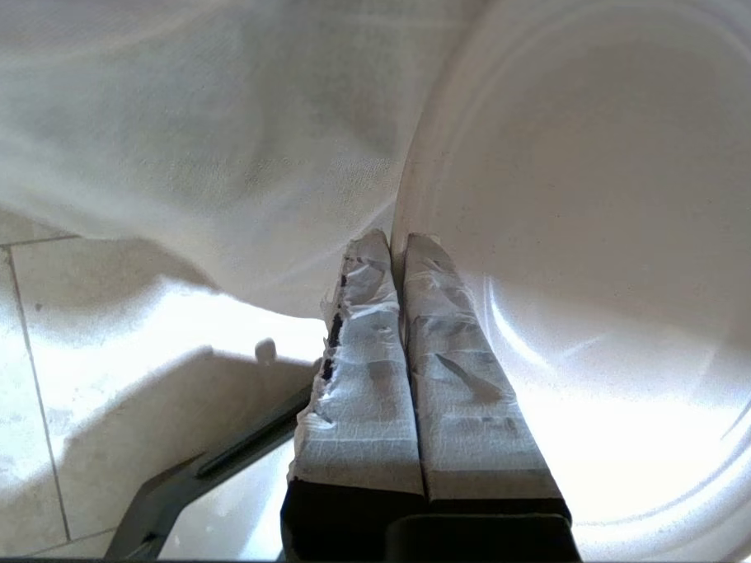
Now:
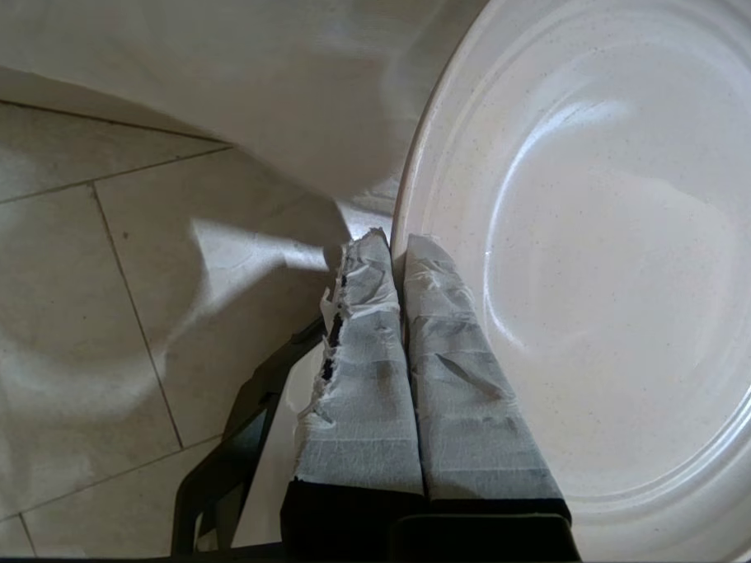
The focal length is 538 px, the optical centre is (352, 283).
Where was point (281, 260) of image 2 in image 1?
[208, 348]
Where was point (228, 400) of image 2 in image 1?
[129, 491]
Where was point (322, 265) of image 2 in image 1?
[252, 357]
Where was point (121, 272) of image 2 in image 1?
[28, 346]
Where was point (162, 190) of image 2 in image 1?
[87, 263]
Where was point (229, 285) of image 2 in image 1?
[147, 369]
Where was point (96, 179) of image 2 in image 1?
[14, 244]
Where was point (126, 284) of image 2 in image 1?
[31, 359]
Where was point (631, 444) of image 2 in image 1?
out of view
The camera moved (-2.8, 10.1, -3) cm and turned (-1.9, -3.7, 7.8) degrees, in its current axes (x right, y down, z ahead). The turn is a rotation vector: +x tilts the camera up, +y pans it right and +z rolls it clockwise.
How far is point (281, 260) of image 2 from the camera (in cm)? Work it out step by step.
Same point in image 1: (208, 348)
Lens distortion: small
Corrected for the turn = (208, 348) rotated by (1.9, 3.7, -7.8) degrees = (254, 345)
Shift in y = 345 - 260 = 85 px
Pixels from centre = 345 - 283 = 62 px
Depth = (focal length * move down - pixels from centre * move ahead) / shift = (538 * 10.1 - 62 * (-3)) / 85 = (5433.8 - (-186)) / 85 = 5619.8 / 85 = 66.1 cm
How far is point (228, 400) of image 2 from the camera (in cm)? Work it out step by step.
Same point in image 1: (129, 491)
Lens distortion: small
Corrected for the turn = (129, 491) rotated by (1.9, 3.7, -7.8) degrees = (199, 491)
Shift in y = 491 - 400 = 91 px
Pixels from centre = 491 - 283 = 208 px
Depth = (focal length * move down - pixels from centre * move ahead) / shift = (538 * 10.1 - 208 * (-3)) / 91 = (5433.8 - (-624)) / 91 = 6057.8 / 91 = 66.6 cm
